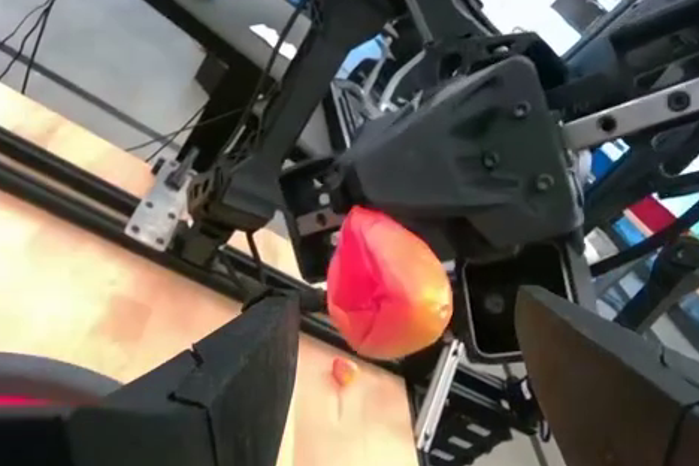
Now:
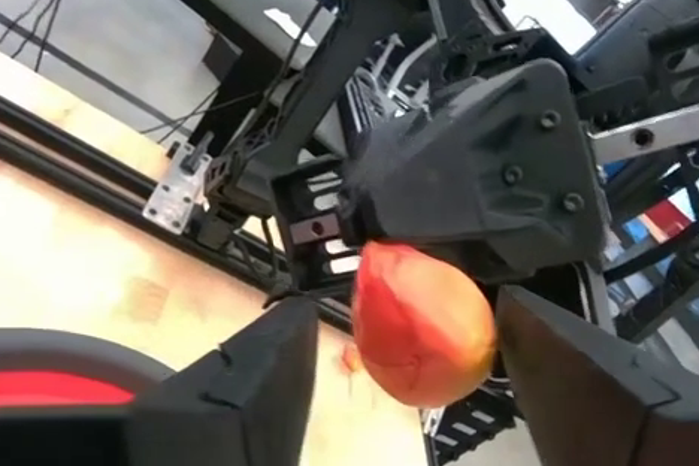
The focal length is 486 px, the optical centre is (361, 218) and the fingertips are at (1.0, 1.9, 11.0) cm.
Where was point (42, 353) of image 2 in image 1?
[7, 378]
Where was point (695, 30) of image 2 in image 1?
[648, 26]
